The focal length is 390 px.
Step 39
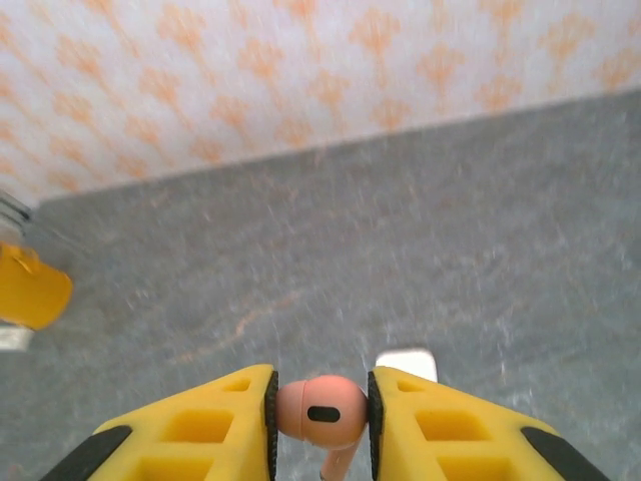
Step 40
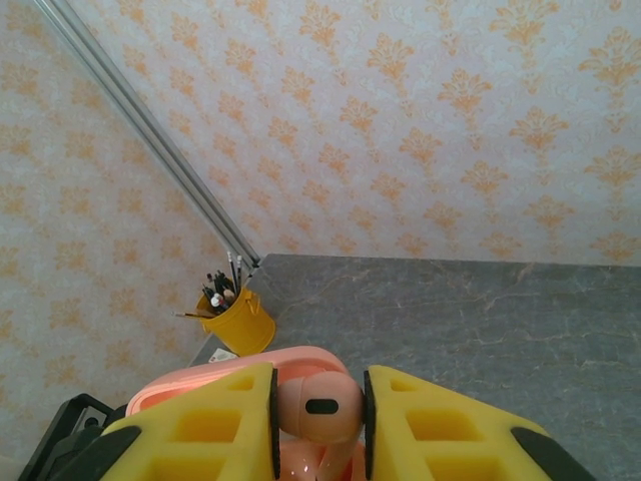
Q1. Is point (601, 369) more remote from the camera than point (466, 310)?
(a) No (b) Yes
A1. a

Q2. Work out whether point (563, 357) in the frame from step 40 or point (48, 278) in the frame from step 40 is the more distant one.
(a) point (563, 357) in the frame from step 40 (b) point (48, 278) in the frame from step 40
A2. b

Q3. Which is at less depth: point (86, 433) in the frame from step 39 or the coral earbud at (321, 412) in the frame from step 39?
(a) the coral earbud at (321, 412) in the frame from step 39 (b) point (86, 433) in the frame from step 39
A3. a

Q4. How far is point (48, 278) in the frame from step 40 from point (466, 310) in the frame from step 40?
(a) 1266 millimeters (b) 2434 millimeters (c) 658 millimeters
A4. c

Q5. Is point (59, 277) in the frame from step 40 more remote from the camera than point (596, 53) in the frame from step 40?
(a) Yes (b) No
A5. a

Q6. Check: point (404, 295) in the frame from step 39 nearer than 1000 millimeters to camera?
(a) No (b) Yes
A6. b

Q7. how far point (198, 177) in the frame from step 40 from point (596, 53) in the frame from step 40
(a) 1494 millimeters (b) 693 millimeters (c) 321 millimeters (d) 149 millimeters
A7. b

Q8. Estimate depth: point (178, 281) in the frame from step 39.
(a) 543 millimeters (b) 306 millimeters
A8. a

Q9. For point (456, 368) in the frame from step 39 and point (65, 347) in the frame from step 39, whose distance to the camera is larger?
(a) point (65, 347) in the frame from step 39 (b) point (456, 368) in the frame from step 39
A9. a

